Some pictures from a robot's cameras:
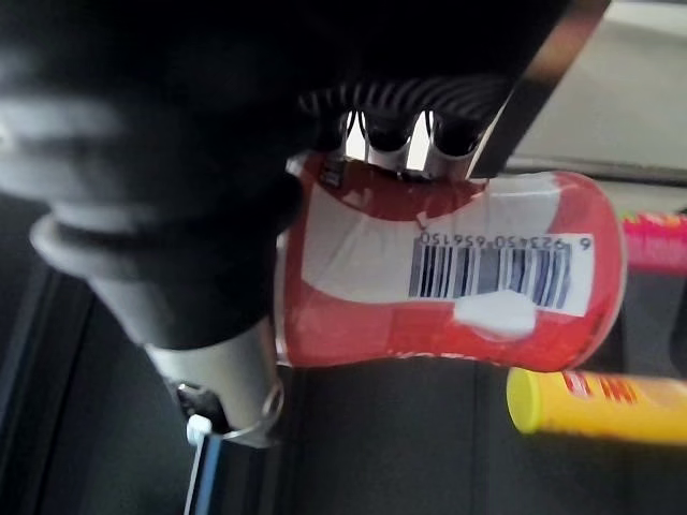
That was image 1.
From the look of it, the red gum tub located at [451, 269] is 9 centimetres from the camera.
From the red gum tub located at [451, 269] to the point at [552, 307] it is 3 centimetres.
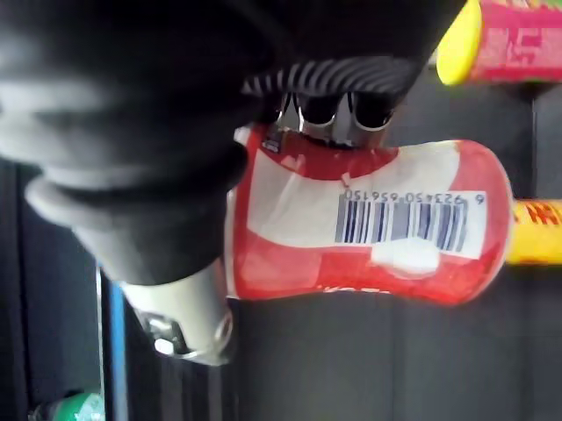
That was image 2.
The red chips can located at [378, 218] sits 9 centimetres from the camera.
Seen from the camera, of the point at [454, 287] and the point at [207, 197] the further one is the point at [454, 287].
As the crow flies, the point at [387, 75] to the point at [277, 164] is 4 centimetres.
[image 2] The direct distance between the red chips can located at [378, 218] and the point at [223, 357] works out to 7 centimetres.
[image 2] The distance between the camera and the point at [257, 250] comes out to 9 centimetres.
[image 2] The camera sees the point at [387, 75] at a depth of 7 centimetres.
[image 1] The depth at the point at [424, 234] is 9 centimetres.
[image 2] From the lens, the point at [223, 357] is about 9 centimetres away.
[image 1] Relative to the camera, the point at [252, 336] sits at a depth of 7 centimetres.
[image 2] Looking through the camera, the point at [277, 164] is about 9 centimetres away.
